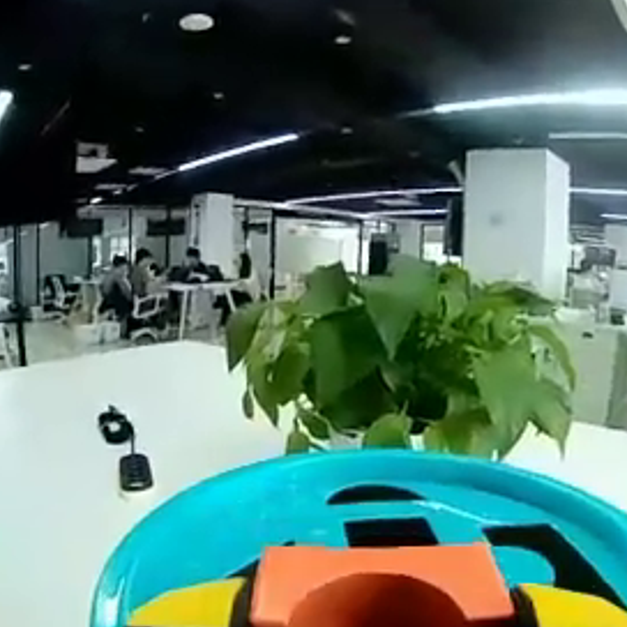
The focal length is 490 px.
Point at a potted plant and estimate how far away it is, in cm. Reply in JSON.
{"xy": [450, 360], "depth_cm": 44.4}
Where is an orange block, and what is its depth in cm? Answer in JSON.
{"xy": [425, 605], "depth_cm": 10.4}
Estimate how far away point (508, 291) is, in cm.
47.4
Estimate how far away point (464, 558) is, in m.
0.113
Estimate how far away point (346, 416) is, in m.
0.467
